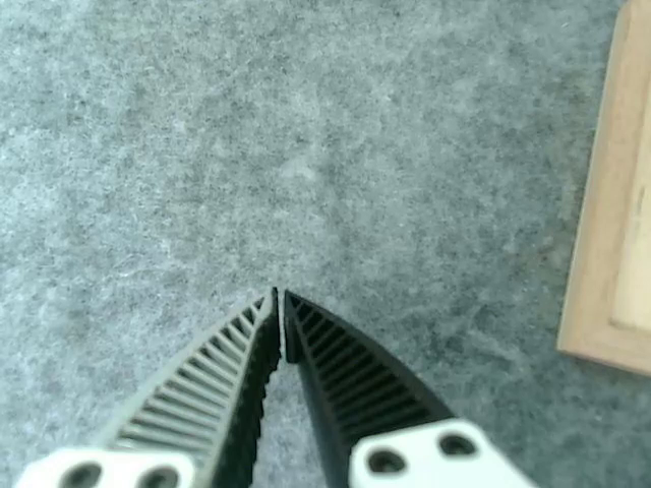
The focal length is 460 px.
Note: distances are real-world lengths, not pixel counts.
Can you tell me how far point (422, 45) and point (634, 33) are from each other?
6.9 cm

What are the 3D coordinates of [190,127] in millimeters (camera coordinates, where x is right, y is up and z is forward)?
(-47, 42, 163)

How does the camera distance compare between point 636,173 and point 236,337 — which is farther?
point 636,173

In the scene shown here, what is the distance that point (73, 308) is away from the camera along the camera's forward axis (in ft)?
0.499

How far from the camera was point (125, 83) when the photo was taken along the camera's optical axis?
168mm

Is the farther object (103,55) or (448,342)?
(103,55)

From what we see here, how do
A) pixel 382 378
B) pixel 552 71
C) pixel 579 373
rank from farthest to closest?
pixel 552 71, pixel 579 373, pixel 382 378

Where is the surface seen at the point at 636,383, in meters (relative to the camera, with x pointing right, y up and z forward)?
(0.093, -0.041, 0.137)

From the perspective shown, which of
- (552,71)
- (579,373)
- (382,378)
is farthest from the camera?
(552,71)

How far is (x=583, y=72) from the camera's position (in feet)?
0.520

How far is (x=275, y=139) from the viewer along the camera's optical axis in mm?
160

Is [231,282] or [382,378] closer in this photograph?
[382,378]

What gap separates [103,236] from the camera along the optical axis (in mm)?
157

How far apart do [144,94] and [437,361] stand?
0.137 metres

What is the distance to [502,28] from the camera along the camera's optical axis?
16.4 cm

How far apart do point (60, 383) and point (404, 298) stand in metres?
0.113

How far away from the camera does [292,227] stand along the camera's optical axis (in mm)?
153

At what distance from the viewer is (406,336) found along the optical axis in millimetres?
143

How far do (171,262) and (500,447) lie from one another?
0.117 m

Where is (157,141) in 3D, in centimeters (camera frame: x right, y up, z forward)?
(-5.9, 3.7, 16.3)

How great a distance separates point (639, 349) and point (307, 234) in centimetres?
10.3

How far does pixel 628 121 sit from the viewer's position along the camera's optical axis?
14.5 centimetres

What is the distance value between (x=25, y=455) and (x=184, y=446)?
0.099 m
